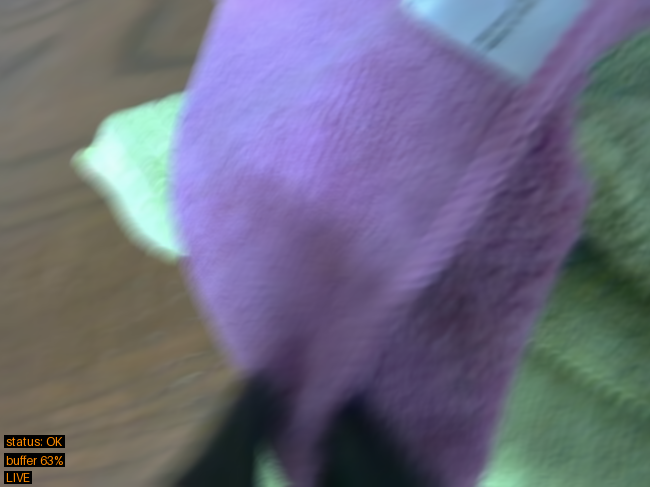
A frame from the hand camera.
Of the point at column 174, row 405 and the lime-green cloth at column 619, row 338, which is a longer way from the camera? the point at column 174, row 405
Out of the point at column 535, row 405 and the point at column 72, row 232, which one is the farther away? the point at column 72, row 232
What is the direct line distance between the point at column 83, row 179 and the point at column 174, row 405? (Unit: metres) 0.100 meters
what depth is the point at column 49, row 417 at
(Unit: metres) 0.154 meters
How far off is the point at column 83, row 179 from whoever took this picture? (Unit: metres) 0.175 meters
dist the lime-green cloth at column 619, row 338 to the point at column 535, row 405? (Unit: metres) 0.025 meters
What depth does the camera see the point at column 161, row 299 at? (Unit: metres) 0.156 meters
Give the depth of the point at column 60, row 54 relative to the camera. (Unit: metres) 0.194 meters
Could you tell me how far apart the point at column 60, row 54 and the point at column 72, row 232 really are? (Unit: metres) 0.089 meters
